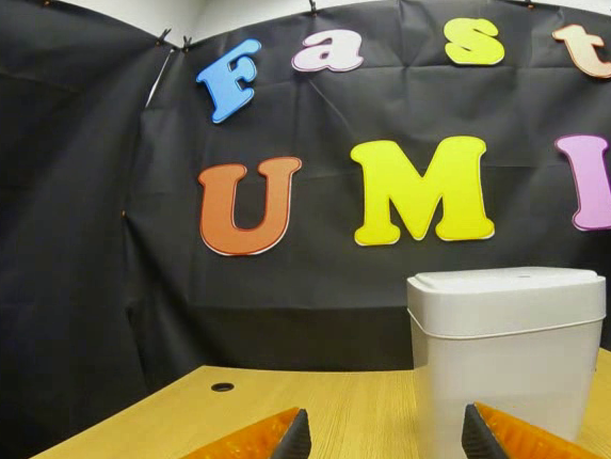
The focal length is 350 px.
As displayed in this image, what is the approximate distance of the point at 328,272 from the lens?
2.567ft

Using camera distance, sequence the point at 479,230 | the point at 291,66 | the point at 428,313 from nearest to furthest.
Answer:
the point at 428,313, the point at 479,230, the point at 291,66

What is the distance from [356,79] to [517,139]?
0.47 meters

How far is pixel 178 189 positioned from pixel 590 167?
109.0 centimetres

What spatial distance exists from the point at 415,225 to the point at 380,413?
47.3 centimetres

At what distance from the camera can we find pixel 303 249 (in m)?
0.81

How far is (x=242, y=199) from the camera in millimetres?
873

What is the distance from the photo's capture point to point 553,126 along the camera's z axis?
0.68 meters

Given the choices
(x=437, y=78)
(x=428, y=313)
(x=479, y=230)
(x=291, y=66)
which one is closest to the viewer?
(x=428, y=313)

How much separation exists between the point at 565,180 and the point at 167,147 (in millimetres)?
1087

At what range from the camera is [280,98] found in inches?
36.21

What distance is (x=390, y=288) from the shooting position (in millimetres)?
739

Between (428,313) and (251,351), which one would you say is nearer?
(428,313)

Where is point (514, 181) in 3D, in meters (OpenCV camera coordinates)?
(0.486, -0.145, 0.698)

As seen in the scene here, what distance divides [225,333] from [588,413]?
811 millimetres

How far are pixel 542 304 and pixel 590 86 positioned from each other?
91.3 cm

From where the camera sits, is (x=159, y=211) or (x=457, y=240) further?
(x=159, y=211)

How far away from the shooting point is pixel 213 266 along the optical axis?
2.796 ft

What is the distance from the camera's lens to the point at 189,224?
0.90m

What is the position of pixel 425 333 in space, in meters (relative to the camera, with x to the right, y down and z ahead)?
(0.100, 0.100, 0.262)

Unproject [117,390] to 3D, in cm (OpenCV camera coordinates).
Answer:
(-57.7, 47.6, 77.5)

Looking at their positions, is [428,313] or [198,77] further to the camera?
[198,77]

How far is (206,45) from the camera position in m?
1.04
